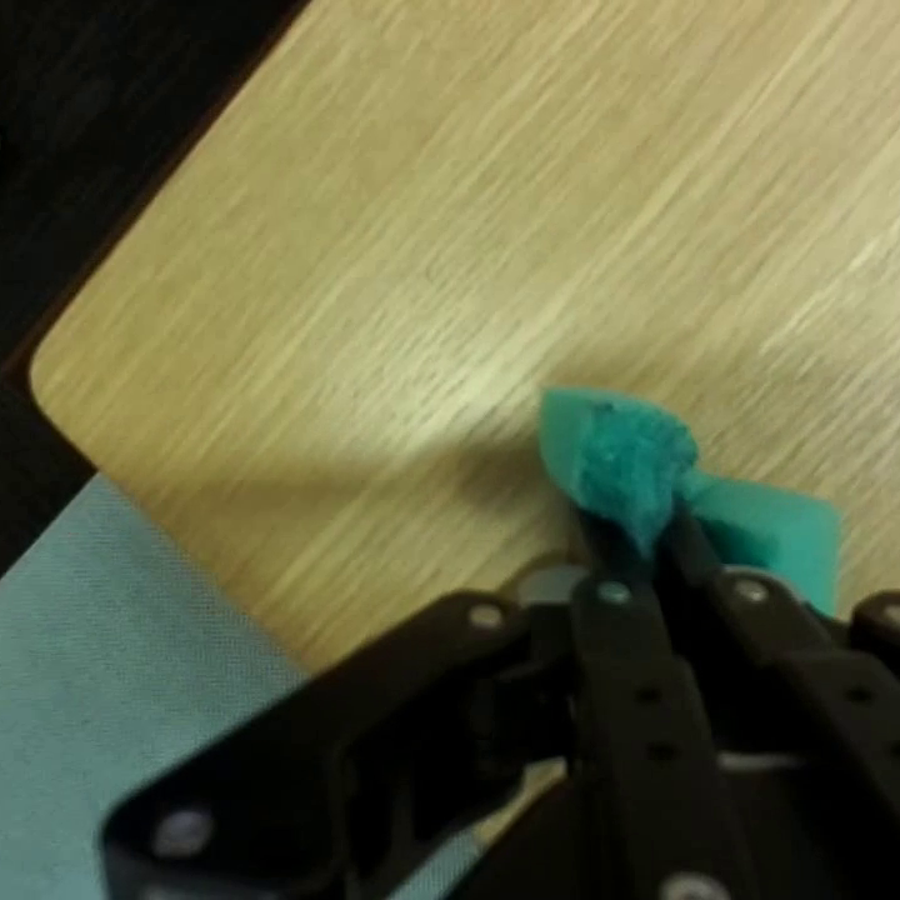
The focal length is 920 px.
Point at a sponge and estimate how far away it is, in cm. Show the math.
Position in the image: (620, 451)
Endpoints: (540, 416), (835, 587)
Apparent span = sqrt((835 - 540)^2 + (587 - 416)^2) = 341 px
Actual span ≈ 5.8 cm
Depth = focal length * actual span / apparent span = 920 * 5.8 / 341 = 15.6 cm
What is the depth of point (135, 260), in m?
0.183
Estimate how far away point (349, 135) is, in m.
0.178
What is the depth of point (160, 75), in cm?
91.9
